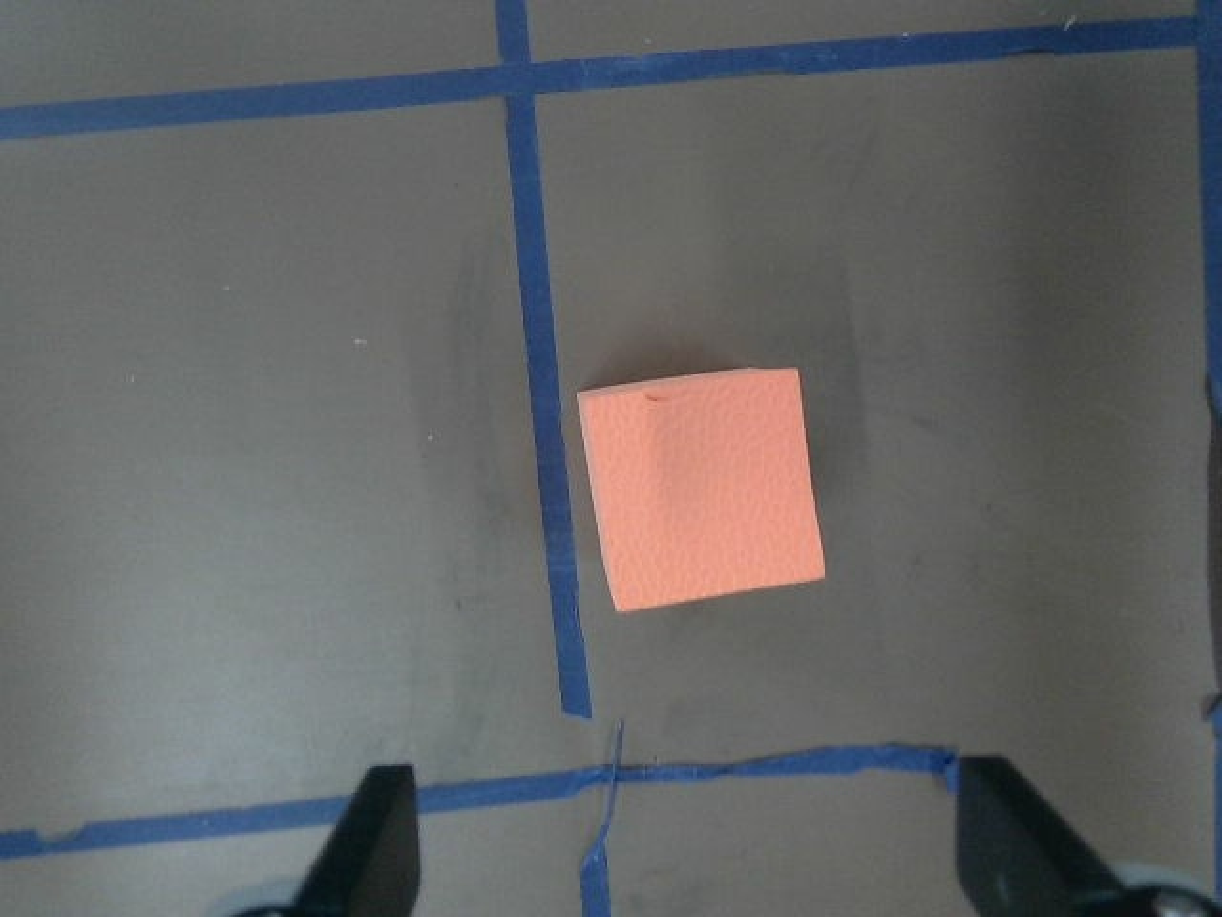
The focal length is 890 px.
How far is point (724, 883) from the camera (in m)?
0.322
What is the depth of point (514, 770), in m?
0.313
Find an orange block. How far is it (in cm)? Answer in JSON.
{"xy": [697, 459], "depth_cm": 24.3}
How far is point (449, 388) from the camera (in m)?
0.297
